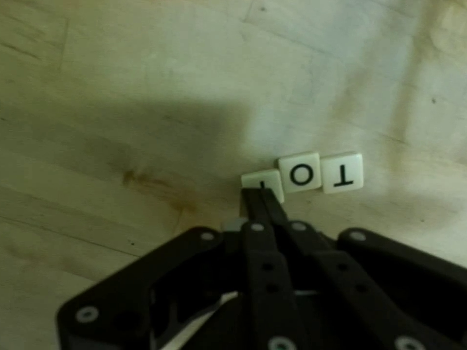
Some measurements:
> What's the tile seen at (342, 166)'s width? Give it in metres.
0.019 metres
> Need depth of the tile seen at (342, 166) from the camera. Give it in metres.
0.170 metres
